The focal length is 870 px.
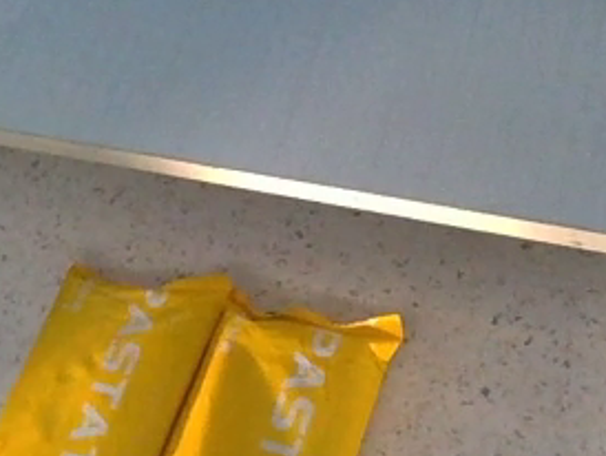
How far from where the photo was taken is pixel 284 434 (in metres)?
0.336

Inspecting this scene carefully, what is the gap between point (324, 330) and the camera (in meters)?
0.351

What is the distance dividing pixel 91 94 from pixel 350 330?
0.511ft

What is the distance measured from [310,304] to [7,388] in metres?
0.147

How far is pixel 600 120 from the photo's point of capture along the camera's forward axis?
0.325m

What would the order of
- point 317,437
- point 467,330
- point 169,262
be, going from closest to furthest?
point 317,437 < point 467,330 < point 169,262

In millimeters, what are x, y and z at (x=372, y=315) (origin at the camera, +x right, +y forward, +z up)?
(30, 379, -38)

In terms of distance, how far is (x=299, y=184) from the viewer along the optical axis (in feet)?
1.128

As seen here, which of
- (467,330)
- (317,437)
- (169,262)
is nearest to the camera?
(317,437)

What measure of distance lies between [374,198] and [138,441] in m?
0.135

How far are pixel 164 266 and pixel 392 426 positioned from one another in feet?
0.435

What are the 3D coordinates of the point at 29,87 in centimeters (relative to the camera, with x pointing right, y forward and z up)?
(-12.5, 39.5, 6.4)

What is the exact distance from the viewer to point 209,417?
34.2cm

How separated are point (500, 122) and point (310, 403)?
0.132 metres

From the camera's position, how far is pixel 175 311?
0.369 meters

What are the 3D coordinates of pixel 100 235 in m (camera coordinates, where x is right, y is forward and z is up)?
(-0.100, 0.428, -0.004)

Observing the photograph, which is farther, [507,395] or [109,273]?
[109,273]

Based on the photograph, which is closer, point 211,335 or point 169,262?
point 211,335

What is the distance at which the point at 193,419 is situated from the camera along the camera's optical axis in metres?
0.346

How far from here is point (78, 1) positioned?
41.3 cm

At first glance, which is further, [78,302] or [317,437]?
[78,302]

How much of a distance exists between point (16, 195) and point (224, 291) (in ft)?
0.471

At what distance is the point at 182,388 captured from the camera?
0.360 m
